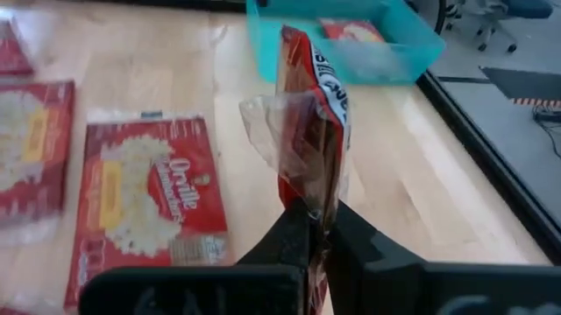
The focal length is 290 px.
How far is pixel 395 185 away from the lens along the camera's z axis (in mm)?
293

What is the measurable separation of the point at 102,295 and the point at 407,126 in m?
0.374

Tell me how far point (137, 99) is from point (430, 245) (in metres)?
0.329

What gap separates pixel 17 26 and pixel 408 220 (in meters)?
0.501

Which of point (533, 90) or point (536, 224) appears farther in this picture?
point (533, 90)

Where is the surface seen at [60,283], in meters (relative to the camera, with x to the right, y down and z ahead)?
(-0.148, 0.083, 0.186)

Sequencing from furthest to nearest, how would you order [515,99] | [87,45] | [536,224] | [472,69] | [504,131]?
[472,69], [515,99], [504,131], [87,45], [536,224]

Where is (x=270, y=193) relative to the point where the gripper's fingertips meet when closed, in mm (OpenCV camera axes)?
(-21, 13, 151)

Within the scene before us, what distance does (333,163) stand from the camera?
3.15 inches

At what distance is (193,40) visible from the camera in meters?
0.396

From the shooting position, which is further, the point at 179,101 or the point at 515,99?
the point at 515,99

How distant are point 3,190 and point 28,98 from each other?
101mm

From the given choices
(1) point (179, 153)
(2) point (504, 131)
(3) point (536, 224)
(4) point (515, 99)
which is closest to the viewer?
(1) point (179, 153)

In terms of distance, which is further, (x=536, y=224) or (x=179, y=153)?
(x=536, y=224)

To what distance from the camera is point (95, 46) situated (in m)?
0.350

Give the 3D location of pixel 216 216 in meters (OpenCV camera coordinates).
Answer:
(-0.053, 0.046, 0.226)

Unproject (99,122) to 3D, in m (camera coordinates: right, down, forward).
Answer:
(-0.170, -0.035, 0.262)

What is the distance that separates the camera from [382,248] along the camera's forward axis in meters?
0.065

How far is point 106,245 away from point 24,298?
53mm

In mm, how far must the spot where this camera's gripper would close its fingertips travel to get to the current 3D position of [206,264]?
128

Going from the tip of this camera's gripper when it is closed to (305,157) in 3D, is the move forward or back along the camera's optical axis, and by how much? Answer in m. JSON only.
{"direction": "back", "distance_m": 0.022}

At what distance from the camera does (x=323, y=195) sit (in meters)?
0.085

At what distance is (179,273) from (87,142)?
10.35 inches

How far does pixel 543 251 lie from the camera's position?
27.0 centimetres

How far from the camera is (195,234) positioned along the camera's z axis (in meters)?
0.213

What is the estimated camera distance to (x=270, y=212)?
0.248 meters

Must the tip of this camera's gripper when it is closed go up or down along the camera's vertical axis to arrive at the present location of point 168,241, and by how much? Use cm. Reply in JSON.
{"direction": "down", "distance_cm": 4.2}
